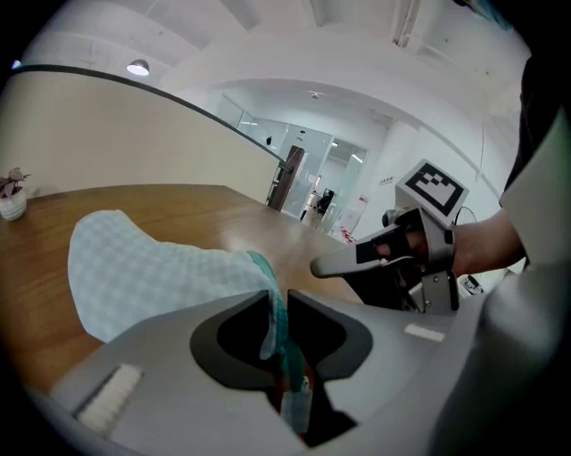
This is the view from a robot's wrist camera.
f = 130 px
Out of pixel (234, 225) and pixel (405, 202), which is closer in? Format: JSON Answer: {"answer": "pixel (405, 202)"}
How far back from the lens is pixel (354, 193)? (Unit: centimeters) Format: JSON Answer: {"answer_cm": 244.5}
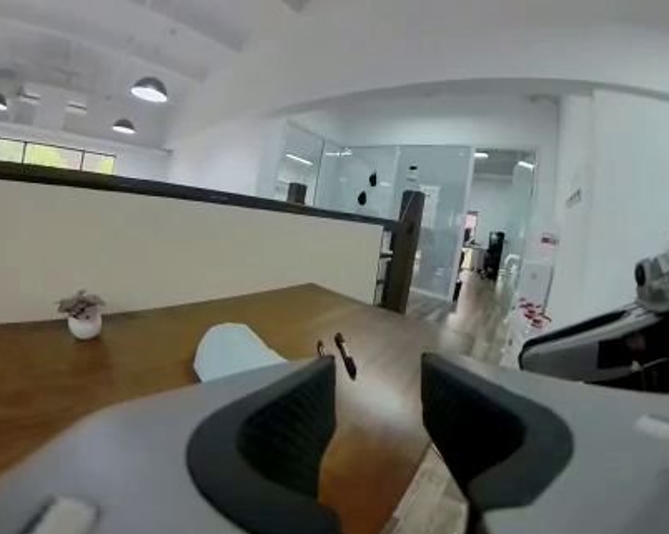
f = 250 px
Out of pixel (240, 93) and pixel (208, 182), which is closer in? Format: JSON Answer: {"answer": "pixel (240, 93)"}
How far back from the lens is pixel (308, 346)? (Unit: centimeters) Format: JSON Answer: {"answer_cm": 51.2}
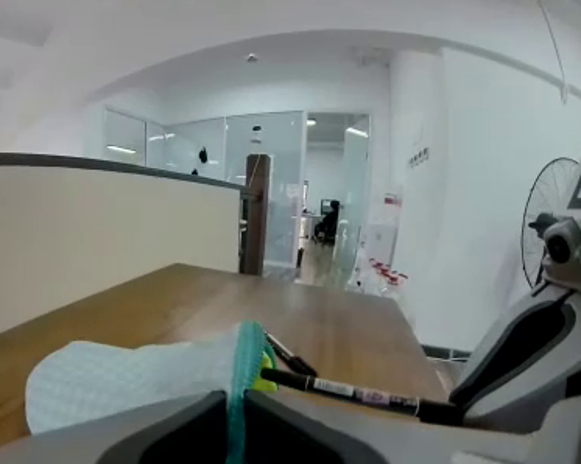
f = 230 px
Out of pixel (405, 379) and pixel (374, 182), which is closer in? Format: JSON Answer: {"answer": "pixel (405, 379)"}
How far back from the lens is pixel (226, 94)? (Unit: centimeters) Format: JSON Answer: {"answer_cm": 339.5}
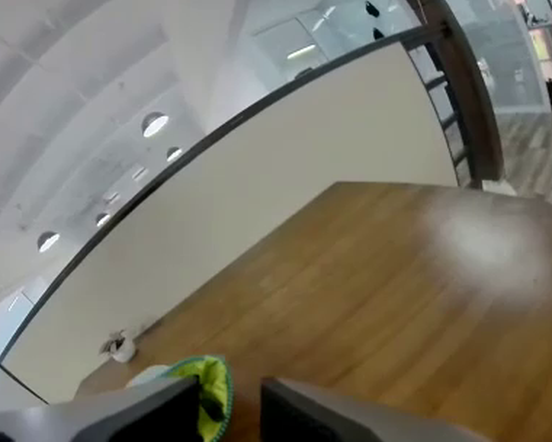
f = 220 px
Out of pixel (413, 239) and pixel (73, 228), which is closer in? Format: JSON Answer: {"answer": "pixel (413, 239)"}
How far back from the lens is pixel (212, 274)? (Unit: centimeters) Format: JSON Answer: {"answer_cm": 51.9}
